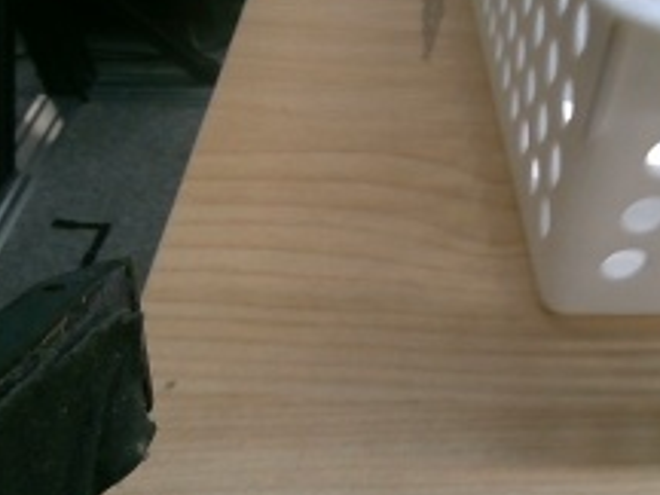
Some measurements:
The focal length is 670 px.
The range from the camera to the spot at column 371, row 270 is 17 cm.
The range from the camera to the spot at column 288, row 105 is 22 cm.
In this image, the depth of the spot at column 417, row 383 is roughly 15 cm.
